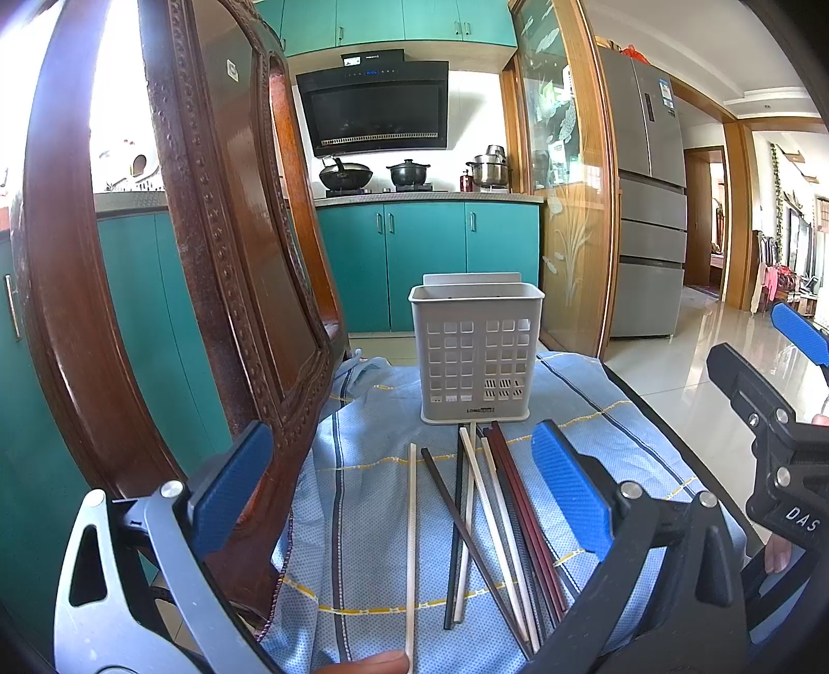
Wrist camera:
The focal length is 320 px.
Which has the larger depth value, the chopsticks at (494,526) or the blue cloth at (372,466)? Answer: That would be the blue cloth.
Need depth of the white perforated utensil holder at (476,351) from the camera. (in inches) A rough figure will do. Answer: It's 15 inches away.
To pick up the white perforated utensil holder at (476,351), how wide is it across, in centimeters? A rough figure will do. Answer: Roughly 15 centimeters.
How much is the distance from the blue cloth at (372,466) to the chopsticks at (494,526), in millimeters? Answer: About 151 millimeters apart.
